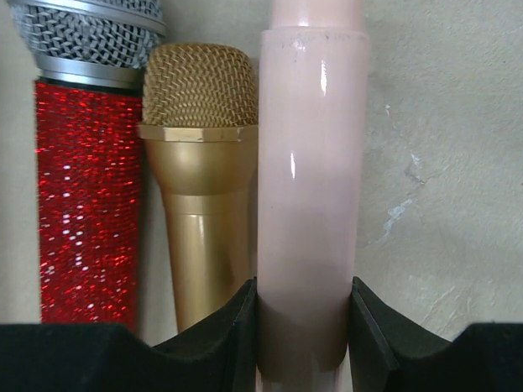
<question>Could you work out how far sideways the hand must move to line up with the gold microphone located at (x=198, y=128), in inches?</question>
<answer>left: 1.5 in</answer>
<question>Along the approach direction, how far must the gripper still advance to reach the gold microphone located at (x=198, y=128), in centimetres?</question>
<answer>~2.8 cm</answer>
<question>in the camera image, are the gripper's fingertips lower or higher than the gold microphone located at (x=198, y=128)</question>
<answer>lower</answer>
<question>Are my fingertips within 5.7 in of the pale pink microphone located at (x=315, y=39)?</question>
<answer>yes</answer>
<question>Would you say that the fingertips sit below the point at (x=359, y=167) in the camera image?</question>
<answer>yes</answer>
